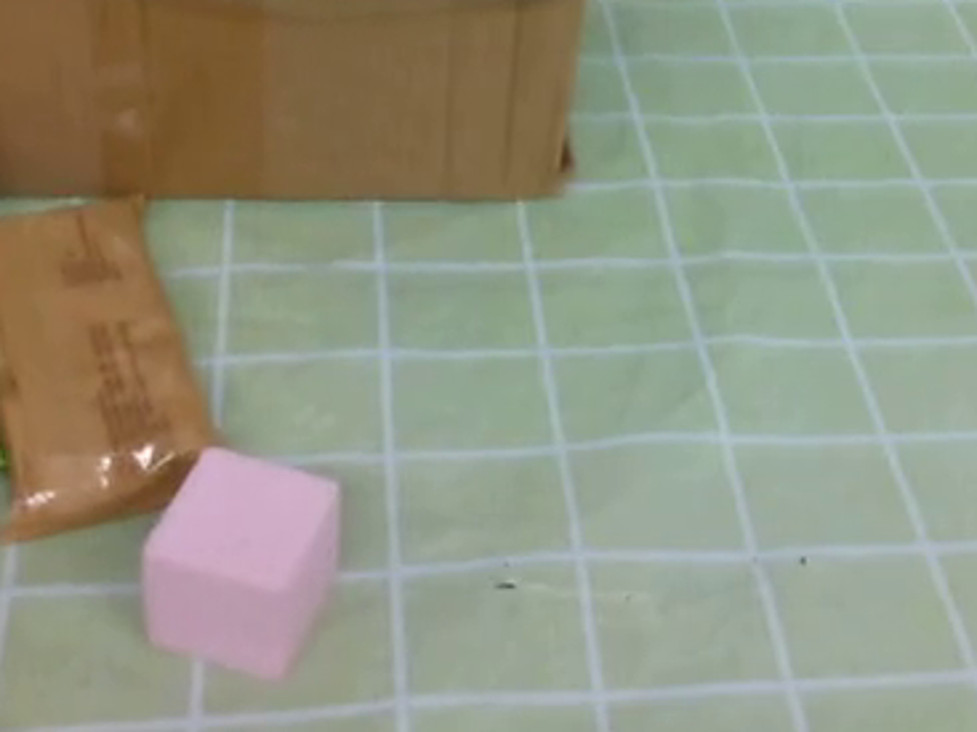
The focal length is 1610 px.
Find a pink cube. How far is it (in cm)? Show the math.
Location: (243, 562)
Opposite edges: (210, 660), (270, 461)
Apparent size = sqrt((270 - 210)^2 + (660 - 461)^2) = 208 px
Real size: about 5.0 cm
Distance = focal length * real size / apparent size = 1610 * 5.0 / 208 = 38.7 cm
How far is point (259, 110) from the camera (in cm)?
52.3
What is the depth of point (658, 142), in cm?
59.8
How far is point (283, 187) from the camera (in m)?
0.545
